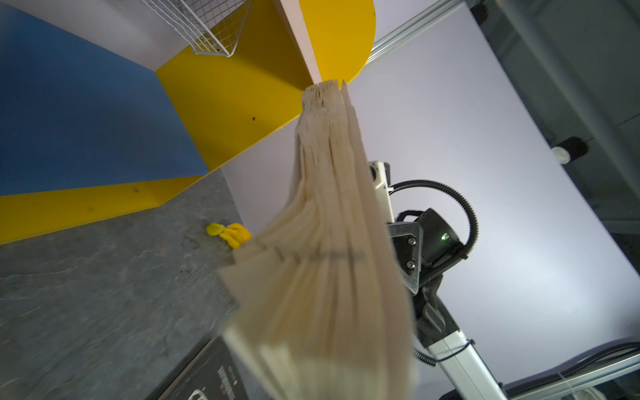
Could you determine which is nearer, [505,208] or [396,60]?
[505,208]

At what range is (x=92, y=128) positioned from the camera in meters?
0.26

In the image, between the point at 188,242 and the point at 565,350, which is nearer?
the point at 188,242

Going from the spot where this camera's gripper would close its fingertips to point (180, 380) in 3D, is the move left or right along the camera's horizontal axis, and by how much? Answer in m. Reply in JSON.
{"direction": "left", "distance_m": 0.038}

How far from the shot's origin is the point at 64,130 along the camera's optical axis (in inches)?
9.14

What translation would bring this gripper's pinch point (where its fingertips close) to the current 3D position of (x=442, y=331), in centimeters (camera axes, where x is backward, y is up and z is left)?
(-20.4, -11.7, -15.8)

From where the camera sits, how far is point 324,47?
14.74 inches

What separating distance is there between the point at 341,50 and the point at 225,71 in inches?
8.20

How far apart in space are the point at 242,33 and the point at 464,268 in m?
0.80

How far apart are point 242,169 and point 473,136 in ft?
2.50

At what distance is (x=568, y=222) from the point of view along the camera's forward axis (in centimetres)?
64.7

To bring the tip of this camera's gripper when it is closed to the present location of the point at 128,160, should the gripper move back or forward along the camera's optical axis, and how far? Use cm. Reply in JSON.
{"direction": "forward", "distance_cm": 19.2}

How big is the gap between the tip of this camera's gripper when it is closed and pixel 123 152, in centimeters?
33.2

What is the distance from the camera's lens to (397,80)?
0.73 meters

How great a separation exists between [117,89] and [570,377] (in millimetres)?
1170

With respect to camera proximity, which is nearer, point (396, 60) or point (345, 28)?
point (345, 28)

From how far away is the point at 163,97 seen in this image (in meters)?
0.41

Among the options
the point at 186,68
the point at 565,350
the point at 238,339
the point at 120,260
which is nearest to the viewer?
the point at 238,339

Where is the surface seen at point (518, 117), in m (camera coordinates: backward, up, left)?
(-0.676, 0.225, -0.589)

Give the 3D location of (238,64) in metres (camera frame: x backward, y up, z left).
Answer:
(-0.399, 0.220, 0.152)

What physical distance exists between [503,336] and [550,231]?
12.72 inches

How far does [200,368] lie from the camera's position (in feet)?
0.22

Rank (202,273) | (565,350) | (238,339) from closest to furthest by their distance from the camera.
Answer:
(238,339) → (202,273) → (565,350)

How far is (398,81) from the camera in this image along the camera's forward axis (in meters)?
0.73

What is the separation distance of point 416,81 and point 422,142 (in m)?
0.19

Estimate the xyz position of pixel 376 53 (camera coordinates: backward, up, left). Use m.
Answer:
(-0.721, 0.430, -0.169)

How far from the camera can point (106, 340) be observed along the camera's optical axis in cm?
30.0
